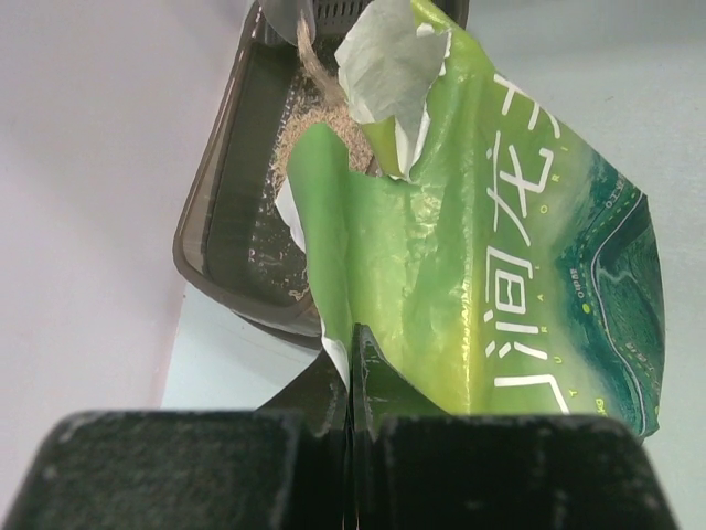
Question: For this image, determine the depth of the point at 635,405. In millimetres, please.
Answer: 191mm

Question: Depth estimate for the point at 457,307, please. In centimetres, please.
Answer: 16.8cm

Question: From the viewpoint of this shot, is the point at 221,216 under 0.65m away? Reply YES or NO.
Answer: YES

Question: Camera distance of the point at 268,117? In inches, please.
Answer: 19.8in

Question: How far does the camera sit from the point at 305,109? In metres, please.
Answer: 0.506m

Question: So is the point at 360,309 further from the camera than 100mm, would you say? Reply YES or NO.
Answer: YES

